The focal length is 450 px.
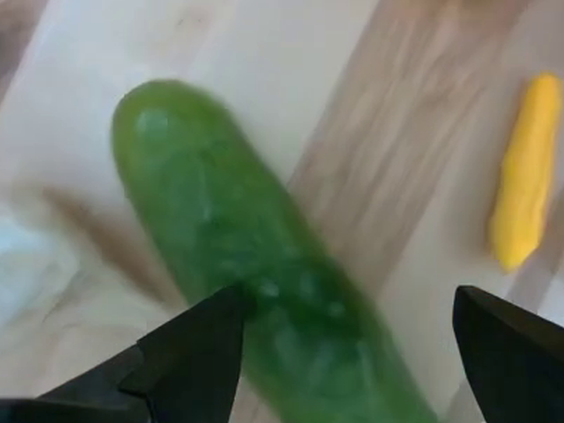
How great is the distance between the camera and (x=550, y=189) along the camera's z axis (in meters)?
0.16

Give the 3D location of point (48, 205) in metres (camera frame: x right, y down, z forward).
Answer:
(-0.064, -0.001, 0.127)

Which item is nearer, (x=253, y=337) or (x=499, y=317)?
(x=499, y=317)

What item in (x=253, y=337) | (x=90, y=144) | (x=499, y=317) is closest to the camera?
(x=499, y=317)

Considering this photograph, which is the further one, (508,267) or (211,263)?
(508,267)

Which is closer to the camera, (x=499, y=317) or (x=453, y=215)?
(x=499, y=317)

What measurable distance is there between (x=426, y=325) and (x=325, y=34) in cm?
10.5

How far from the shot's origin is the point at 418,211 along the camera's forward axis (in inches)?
6.06

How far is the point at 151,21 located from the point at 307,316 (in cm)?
10.0

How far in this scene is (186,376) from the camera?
2.77 inches

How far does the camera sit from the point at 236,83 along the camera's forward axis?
0.14 metres

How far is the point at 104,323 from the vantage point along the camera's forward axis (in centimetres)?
13.4

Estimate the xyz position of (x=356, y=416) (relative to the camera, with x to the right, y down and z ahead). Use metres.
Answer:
(0.021, 0.057, 0.122)

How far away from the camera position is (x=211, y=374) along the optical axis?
8.1cm

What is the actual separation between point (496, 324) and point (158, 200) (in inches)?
3.47

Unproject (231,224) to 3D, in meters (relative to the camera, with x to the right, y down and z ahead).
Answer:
(-0.013, 0.003, 0.121)

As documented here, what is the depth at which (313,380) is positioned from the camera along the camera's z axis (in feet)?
0.40

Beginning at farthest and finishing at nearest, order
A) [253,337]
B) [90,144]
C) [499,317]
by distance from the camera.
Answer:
[90,144] → [253,337] → [499,317]

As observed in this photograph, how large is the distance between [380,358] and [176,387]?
0.253 feet

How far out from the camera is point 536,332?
75 mm

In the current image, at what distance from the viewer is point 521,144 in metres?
0.14

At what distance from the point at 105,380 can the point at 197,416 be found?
0.062 ft

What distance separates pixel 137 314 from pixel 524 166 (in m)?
0.13
